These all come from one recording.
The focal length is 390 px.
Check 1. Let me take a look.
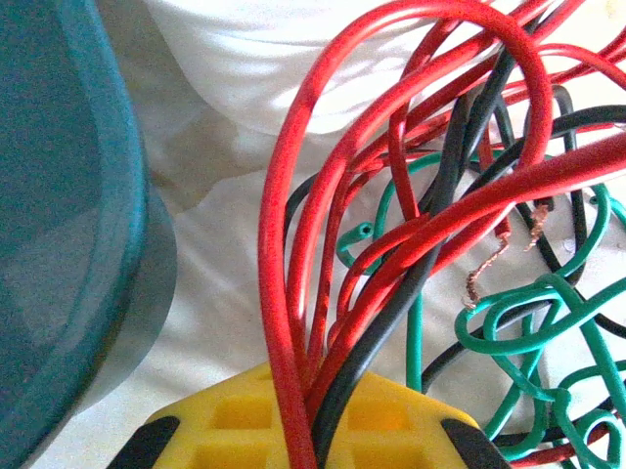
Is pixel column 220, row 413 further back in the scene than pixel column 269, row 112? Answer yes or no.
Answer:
No.
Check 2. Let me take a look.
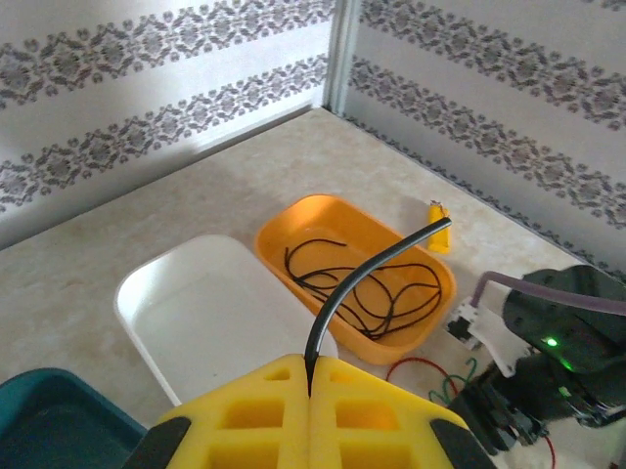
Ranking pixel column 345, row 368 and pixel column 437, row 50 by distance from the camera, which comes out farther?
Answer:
Pixel column 437, row 50.
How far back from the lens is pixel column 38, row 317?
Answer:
46.3 cm.
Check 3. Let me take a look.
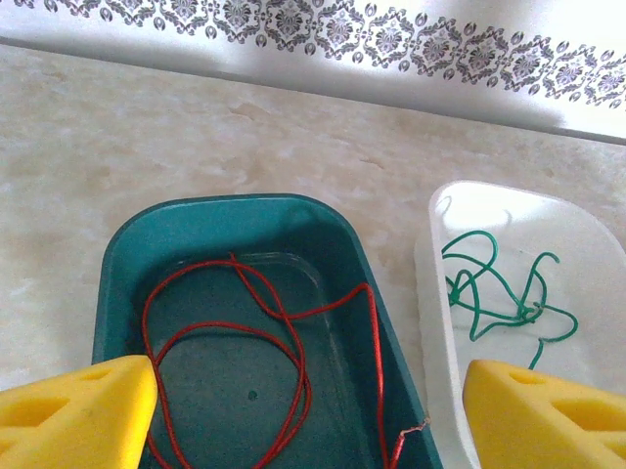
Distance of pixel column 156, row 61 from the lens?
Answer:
48.0 cm.
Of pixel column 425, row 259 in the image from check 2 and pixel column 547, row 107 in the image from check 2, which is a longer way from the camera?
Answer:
Pixel column 547, row 107 in the image from check 2.
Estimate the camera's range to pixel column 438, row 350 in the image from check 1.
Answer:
11.6 cm.
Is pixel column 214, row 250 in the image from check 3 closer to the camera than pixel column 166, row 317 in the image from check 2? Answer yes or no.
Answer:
Yes.
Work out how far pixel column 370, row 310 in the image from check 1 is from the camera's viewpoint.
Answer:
6.2 cm.
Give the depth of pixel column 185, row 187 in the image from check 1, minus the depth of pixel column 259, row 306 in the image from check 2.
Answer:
-36.9 cm.
